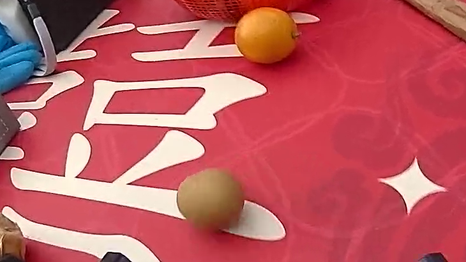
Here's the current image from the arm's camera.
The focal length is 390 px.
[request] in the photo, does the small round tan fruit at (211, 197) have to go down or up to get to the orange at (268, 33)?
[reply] Up.
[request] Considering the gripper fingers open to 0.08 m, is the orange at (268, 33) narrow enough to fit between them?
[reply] Yes.
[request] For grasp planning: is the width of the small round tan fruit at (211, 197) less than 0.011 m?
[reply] No.
